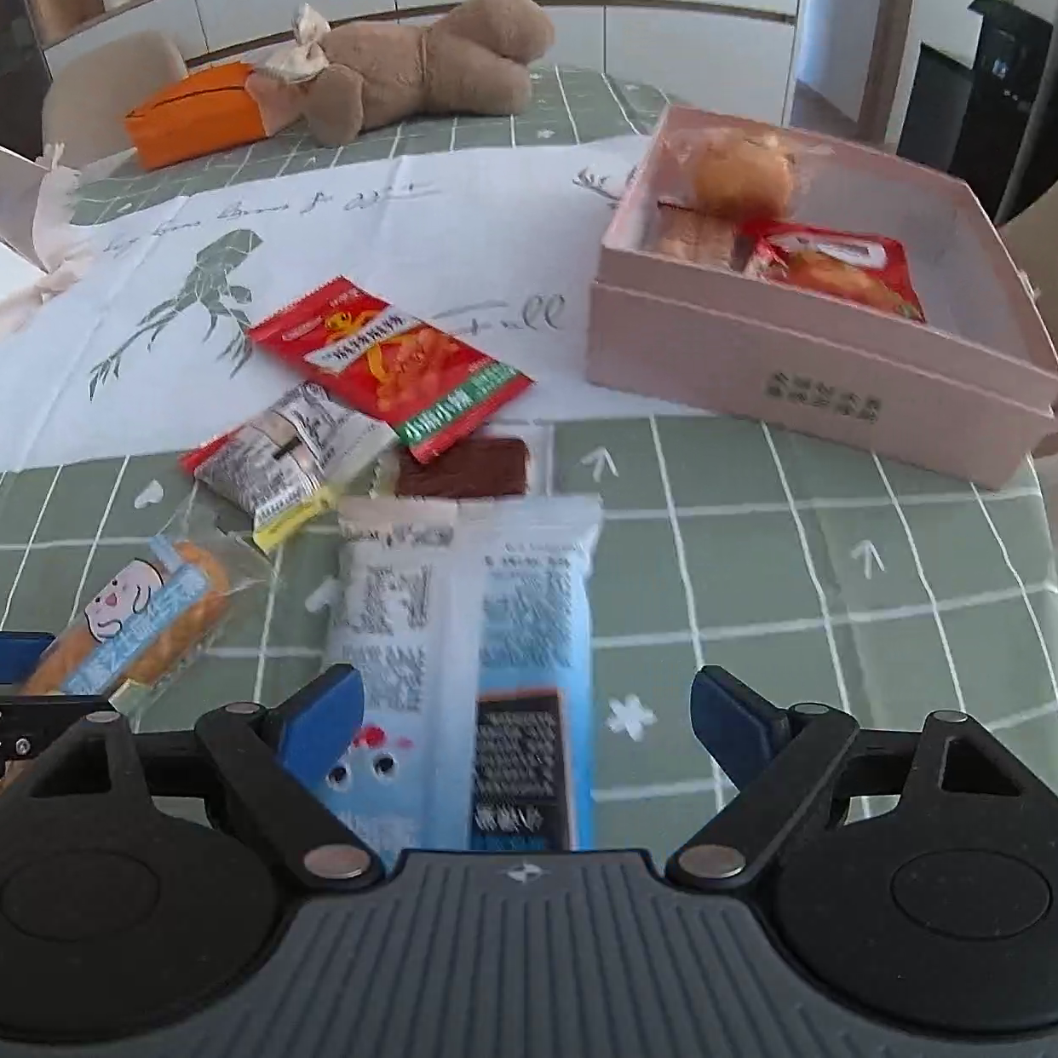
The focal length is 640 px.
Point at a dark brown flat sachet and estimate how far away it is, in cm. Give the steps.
Position in the image: (466, 467)
Edge pixels: (391, 468), (529, 465)
Span in the image = √((529 − 391)² + (468 − 465)²) = 138 px
True span ≈ 5.4 cm
Depth = focal length × true span ÷ span in the image = 640 × 5.4 ÷ 138 = 25.0 cm
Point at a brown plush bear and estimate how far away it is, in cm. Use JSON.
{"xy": [423, 62], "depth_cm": 42.0}
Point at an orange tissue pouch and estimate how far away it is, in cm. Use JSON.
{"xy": [193, 117], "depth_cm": 44.3}
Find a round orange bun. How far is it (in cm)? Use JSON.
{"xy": [738, 173], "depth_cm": 27.8}
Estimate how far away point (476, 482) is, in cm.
23.4
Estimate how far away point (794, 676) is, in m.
0.191
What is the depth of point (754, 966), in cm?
4.2
